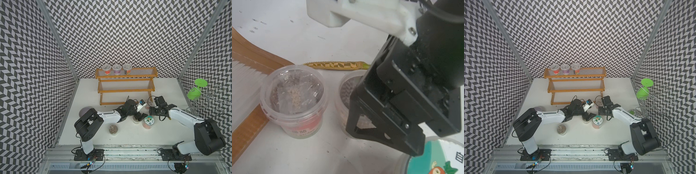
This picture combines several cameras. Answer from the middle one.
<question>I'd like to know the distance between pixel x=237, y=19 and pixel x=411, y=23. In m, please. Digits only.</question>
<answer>0.371</answer>
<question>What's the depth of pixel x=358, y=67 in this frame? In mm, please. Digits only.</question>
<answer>286</answer>
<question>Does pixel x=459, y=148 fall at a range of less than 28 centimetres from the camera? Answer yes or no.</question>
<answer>Yes</answer>
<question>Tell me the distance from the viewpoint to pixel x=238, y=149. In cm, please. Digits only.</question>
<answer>17.5</answer>
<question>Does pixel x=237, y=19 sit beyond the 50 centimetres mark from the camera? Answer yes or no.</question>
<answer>No</answer>
